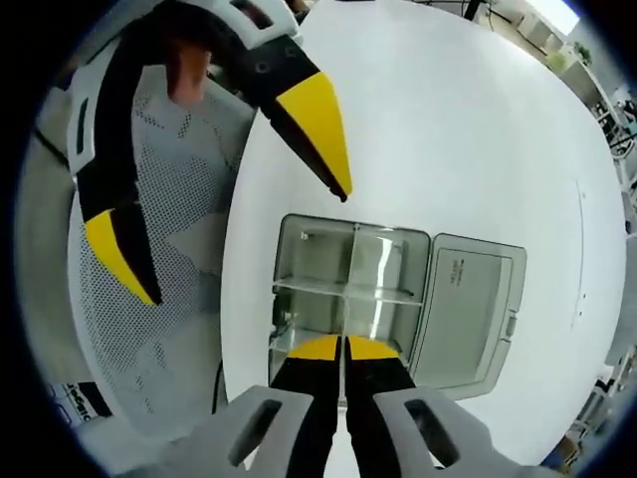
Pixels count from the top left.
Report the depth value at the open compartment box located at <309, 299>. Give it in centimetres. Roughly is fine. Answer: 20 cm
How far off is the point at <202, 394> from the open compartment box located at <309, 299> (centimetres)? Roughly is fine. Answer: 21 cm
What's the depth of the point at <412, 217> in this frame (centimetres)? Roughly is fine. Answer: 20 cm
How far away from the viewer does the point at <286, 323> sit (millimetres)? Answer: 174 mm
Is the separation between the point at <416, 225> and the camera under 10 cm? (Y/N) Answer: N
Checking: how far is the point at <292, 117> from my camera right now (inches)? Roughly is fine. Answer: 3 in
